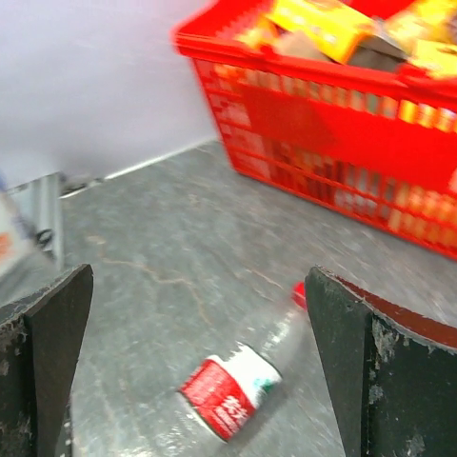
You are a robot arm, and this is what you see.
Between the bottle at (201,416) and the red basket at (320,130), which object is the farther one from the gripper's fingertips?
red basket
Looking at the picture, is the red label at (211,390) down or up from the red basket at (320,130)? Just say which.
down
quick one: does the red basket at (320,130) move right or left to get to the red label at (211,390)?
left
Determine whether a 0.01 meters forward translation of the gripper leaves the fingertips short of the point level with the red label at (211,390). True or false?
True
